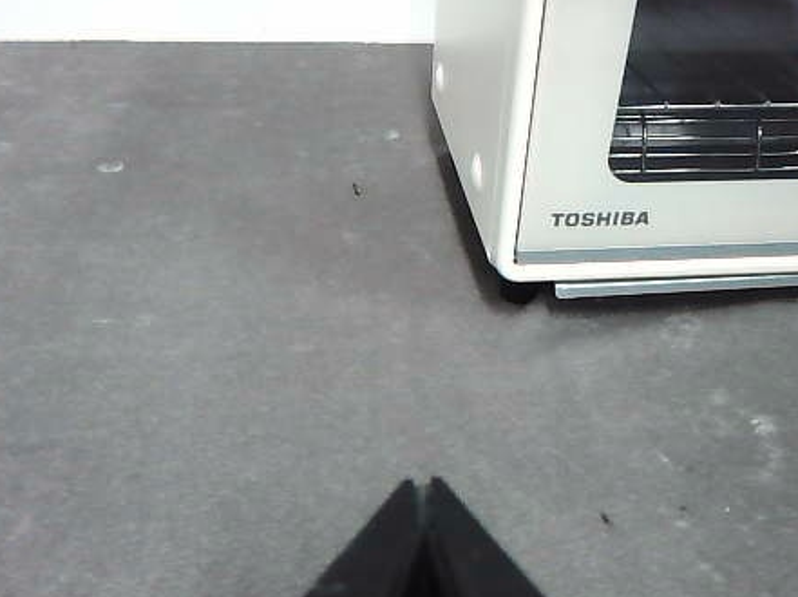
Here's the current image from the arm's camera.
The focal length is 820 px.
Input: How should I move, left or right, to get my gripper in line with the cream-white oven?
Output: That's right.
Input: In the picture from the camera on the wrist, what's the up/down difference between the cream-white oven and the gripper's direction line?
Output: Looks like 1.3 cm up.
